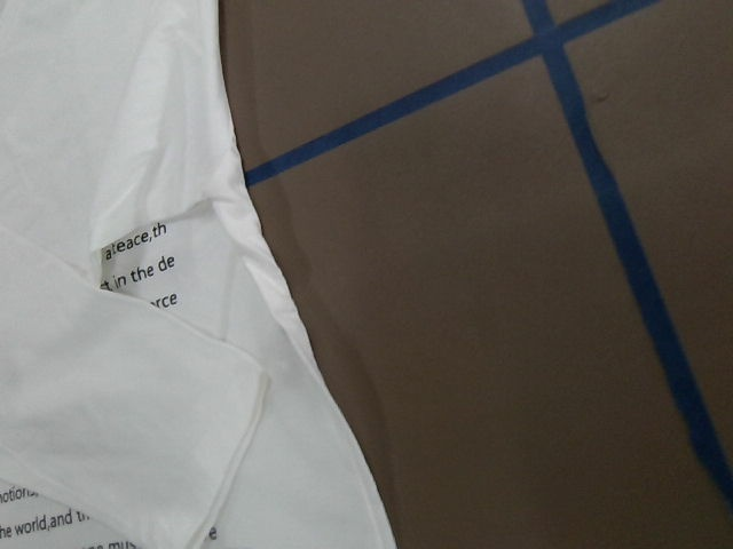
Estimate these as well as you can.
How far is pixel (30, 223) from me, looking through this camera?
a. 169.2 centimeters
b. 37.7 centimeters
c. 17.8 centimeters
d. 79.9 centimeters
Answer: b
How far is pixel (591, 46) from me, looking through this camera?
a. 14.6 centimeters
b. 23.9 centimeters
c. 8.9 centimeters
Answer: b
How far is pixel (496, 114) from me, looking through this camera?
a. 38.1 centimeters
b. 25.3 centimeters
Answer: b
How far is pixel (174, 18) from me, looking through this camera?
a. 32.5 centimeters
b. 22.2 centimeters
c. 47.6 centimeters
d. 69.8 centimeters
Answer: a
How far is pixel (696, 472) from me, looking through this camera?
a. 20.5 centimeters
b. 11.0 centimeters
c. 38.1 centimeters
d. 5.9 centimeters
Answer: a
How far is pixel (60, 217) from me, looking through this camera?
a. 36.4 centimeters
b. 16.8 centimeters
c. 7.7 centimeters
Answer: a
